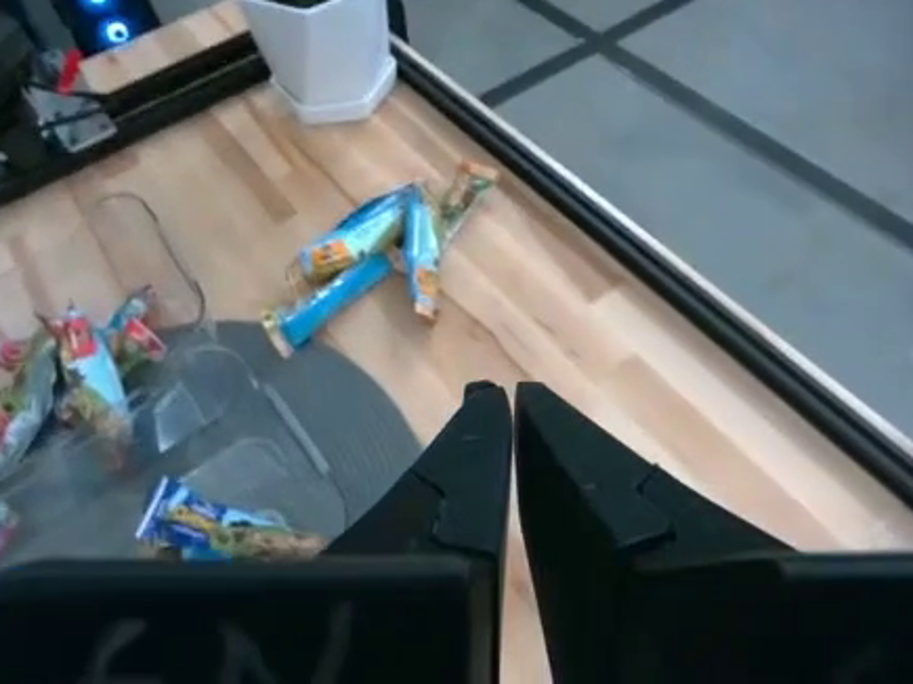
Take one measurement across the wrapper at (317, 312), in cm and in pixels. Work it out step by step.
Actual size ≈ 11.2 cm
Edges: (271, 338), (391, 272)
Size in the image = √((391 − 271)² + (338 − 272)²) = 137 px
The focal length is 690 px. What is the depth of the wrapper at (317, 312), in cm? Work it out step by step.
Depth = focal length × actual size ÷ size in the image = 690 × 11.2 ÷ 137 = 56.4 cm
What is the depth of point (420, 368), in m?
0.532
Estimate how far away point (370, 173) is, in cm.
66.4
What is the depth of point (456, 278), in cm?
58.2
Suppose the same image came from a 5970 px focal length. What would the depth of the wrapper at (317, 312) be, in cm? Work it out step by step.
Depth = focal length × actual size ÷ size in the image = 5970 × 11.2 ÷ 137 = 488.1 cm
